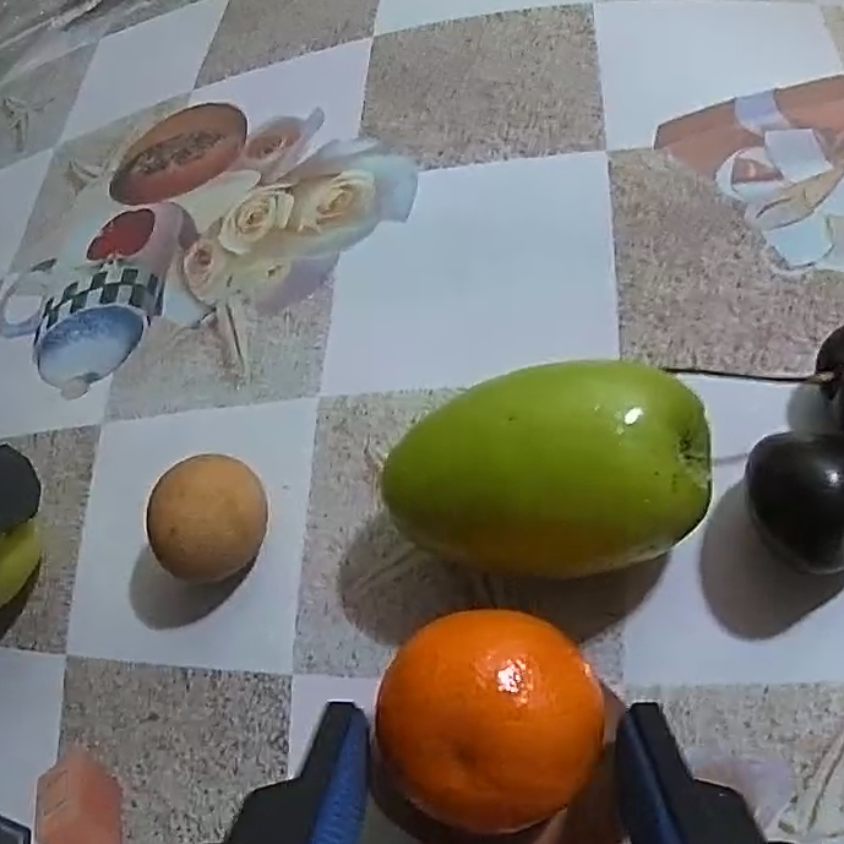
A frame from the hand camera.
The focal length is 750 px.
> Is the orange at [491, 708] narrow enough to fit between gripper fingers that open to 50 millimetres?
Yep.
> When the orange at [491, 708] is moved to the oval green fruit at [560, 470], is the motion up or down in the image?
Up.
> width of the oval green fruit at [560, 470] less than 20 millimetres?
Nope.
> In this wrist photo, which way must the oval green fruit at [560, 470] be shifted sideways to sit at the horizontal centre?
Left.
